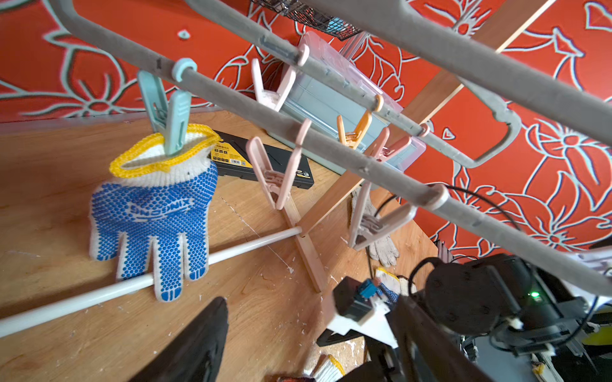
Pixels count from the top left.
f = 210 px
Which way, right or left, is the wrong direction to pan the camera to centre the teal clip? right
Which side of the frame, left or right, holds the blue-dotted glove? left
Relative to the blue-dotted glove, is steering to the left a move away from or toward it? toward
